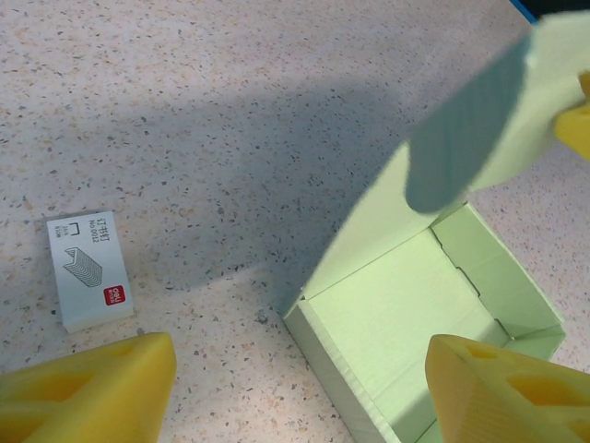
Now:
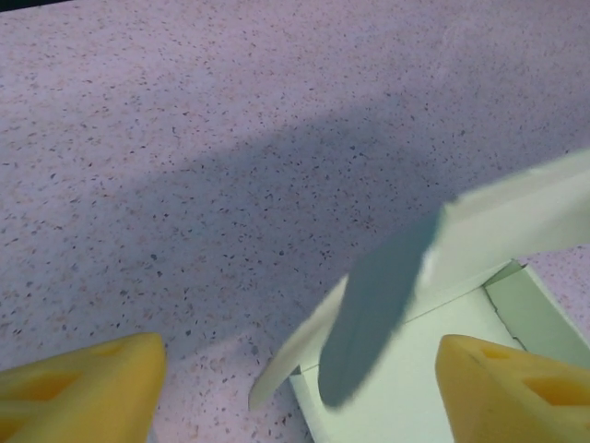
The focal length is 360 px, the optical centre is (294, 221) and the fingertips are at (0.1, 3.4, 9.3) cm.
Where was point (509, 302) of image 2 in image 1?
[452, 236]
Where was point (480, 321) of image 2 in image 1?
[429, 257]
